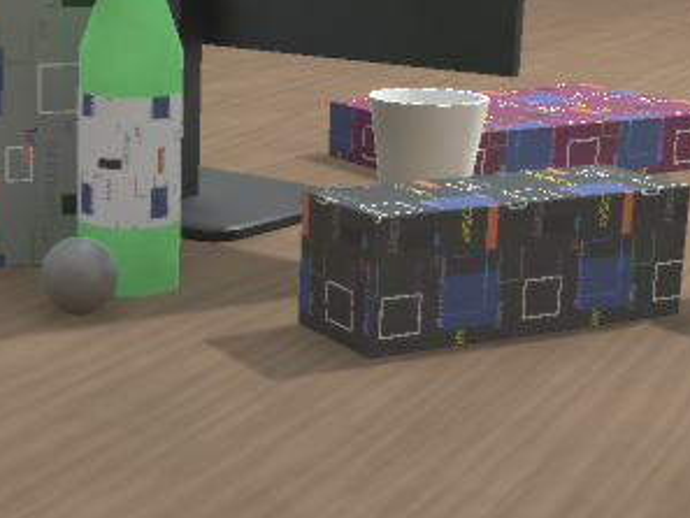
Relative to the camera, the cup at pixel column 426, row 133 sits at a depth of one hundred eight centimetres.
Between the spot at pixel column 33, row 505 and the spot at pixel column 412, row 126, the one that lies farther from the camera is the spot at pixel column 412, row 126.
Straight-line distance, the cup at pixel column 426, row 133 to the spot at pixel column 335, row 500: fifty-one centimetres.
As for the spot at pixel column 335, row 500 and the spot at pixel column 605, row 298, the farther away is the spot at pixel column 605, row 298.
Relative to the camera, the spot at pixel column 128, row 61 sits at a depth of eighty-four centimetres.
The spot at pixel column 5, row 142 has a depth from the camera of ninety centimetres.
The direct distance between the spot at pixel column 605, row 298 and the spot at pixel column 33, row 505 works out to thirty-nine centimetres.
